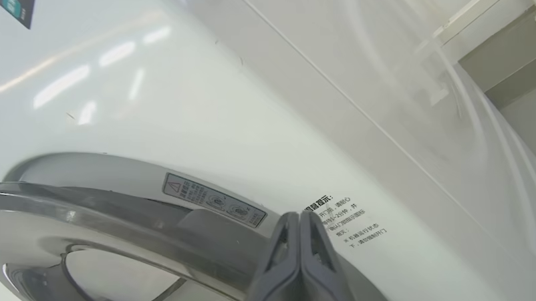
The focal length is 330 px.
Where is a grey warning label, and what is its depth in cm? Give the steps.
Location: (178, 187)
Edge pixels: (164, 181), (262, 219)
Size in pixels = sqrt((262 - 164)^2 + (219 - 181)^2) = 105 px
Actual size: about 6.7 cm
Depth = focal length * actual size / size in pixels = 330 * 6.7 / 105 = 21.1 cm
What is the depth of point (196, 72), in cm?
14.9
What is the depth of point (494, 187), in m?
0.301
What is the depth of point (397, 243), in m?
0.190
